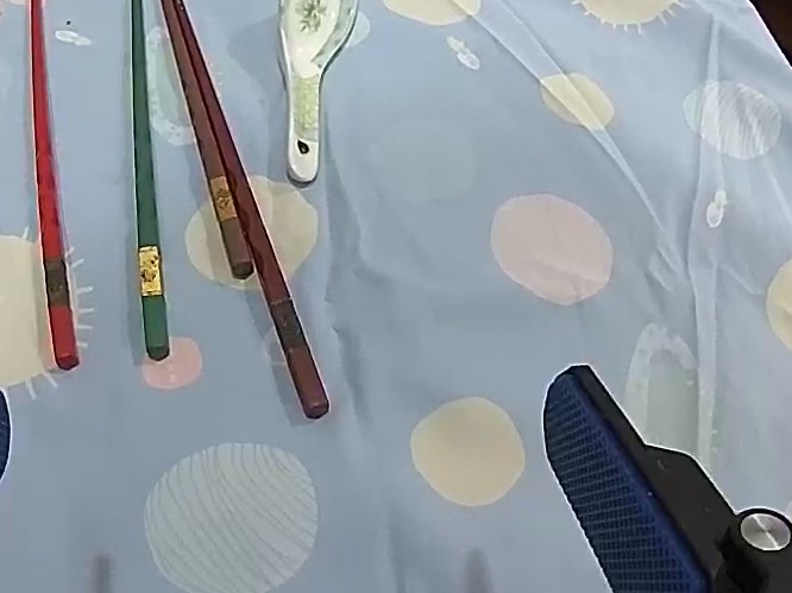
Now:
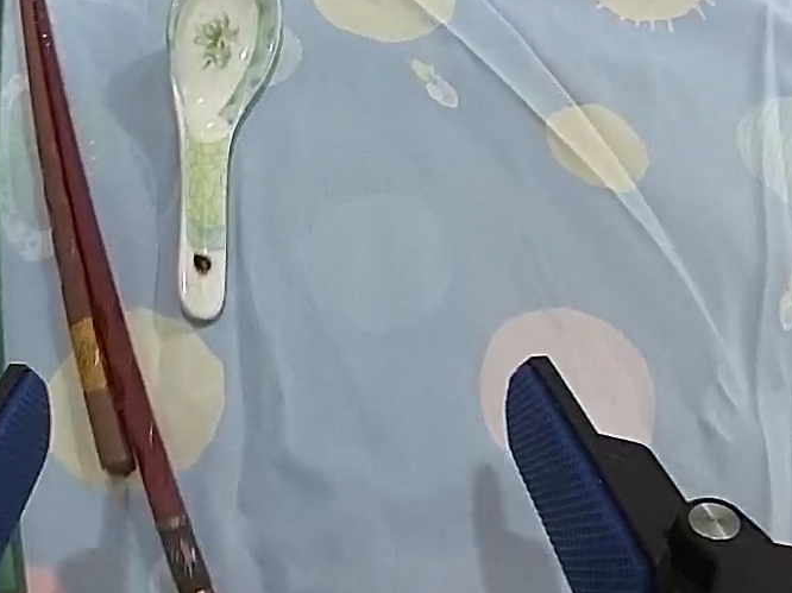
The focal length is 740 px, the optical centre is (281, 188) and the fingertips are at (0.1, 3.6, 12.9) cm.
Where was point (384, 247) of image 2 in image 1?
[427, 149]
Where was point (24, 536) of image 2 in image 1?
[170, 316]
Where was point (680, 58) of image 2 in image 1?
[646, 51]
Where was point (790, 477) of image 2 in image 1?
[714, 324]
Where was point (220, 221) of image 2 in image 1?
[315, 124]
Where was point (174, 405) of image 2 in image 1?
[282, 235]
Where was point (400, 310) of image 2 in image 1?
[439, 189]
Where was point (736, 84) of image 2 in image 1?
[687, 70]
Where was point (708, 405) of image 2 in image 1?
[651, 264]
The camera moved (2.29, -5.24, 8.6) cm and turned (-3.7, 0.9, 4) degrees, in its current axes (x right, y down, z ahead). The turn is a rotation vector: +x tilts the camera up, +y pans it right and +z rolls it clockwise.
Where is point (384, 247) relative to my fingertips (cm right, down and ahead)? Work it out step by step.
Same point in image 1: (427, 149)
Lens distortion: small
Without the rotation = (427, 149) rotated by (3.7, -0.9, -4) degrees = (411, 91)
Disparity in y = 91 - 247 = -156 px
Pixels from centre = 91 - 188 = -97 px
Depth = (focal length × move down - pixels from centre × move ahead) / disparity = (740 × (-5.24) - (-97) × 8.6) / (-156) = (-3877.6 - (-834.2)) / (-156) = -3043.4 / (-156) = 19.5 cm
Right of the camera = (x - centre x) × depth / focal length = (384 - 281) × 19.5 / 740 = 2.7 cm
Down from the camera = (y - centre y) × depth / focal length = (247 - 188) × 19.5 / 740 = 1.6 cm
Offset = (right, down, depth) - fingertips = (2.7, 1.6, 19.5) - (0.1, 3.6, 12.9) = (2.6, -2.0, 6.6) cm
If I closed now, would that point be between the fingertips? no
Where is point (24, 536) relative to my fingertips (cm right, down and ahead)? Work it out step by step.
Same point in image 1: (170, 316)
Lens distortion: too large to triangulate
Estimated depth ≈ 15.1 cm
Right of the camera ≈ -6.0 cm
Down from the camera ≈ 8.1 cm
Offset = (right, down, depth) - fingertips = (-6.0, 8.1, 15.1) - (0.1, 3.6, 12.9) = (-6.1, 4.5, 2.2) cm
If I closed now, would that point be between the fingertips? no
